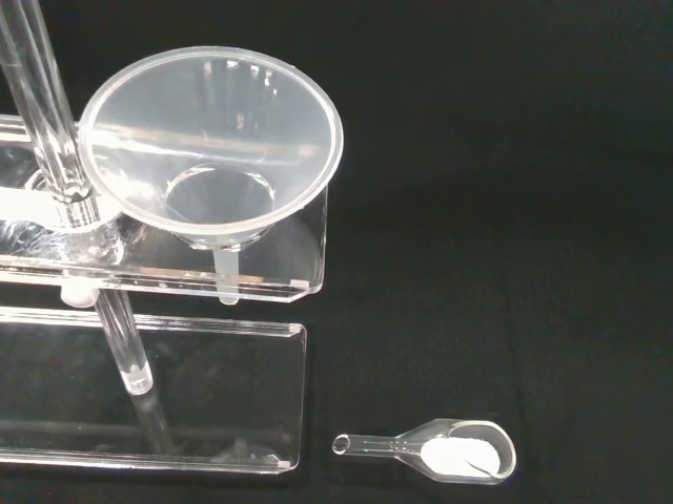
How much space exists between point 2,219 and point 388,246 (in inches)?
11.23

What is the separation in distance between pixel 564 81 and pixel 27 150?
502mm

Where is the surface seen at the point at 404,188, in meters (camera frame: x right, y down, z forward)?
(0.052, -0.052, 0.511)

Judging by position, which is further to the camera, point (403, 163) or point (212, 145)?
point (403, 163)

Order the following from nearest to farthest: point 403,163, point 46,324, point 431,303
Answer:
point 46,324 < point 431,303 < point 403,163

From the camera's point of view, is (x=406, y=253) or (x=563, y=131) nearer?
(x=406, y=253)

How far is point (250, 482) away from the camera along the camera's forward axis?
0.37 metres

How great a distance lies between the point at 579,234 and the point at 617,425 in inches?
6.07

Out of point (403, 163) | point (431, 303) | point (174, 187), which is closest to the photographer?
point (174, 187)

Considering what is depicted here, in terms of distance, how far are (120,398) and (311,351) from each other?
119mm

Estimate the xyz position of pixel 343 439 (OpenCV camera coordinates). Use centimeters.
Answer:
(0.2, 11.2, 38.5)

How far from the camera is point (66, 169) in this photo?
0.763 ft

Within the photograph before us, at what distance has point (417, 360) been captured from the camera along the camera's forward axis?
16.59 inches

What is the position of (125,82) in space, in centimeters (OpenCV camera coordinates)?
(-7.8, -6.2, 23.6)

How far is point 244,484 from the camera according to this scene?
365 mm

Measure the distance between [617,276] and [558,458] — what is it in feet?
0.51

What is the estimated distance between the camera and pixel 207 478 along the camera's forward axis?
0.36m

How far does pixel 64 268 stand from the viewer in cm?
23.3

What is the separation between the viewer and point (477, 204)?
509 mm

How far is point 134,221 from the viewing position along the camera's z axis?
24.7 centimetres

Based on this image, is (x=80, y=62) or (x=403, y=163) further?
(x=80, y=62)

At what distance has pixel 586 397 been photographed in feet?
1.37

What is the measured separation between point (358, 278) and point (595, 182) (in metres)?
0.23
